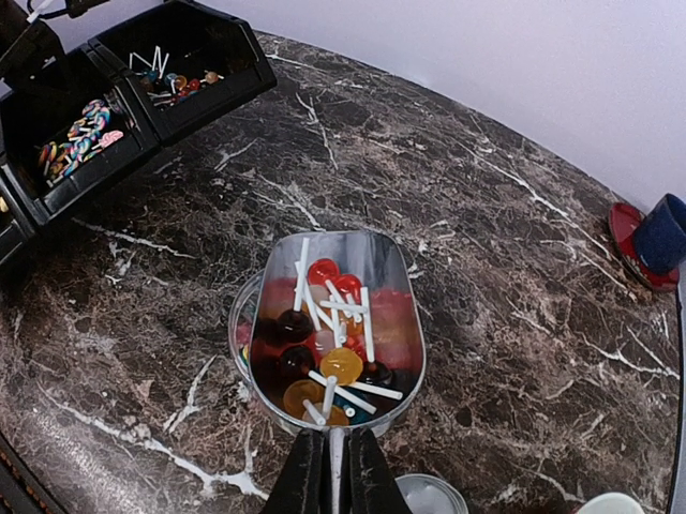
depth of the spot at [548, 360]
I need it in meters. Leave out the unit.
0.302

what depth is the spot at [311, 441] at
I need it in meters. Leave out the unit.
0.081

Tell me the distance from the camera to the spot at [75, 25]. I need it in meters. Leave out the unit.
0.512

